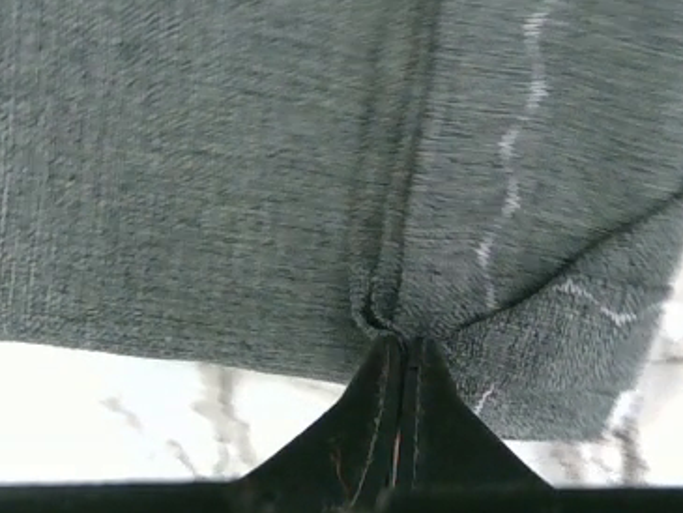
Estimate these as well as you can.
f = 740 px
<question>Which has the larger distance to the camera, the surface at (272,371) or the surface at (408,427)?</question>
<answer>The surface at (272,371).</answer>
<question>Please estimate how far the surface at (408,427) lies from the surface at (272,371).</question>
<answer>About 2.9 inches.</answer>
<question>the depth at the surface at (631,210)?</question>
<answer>About 6.0 inches.</answer>
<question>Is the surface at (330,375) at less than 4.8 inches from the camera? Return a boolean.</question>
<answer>False</answer>
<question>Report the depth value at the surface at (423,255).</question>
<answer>About 6.0 inches.</answer>
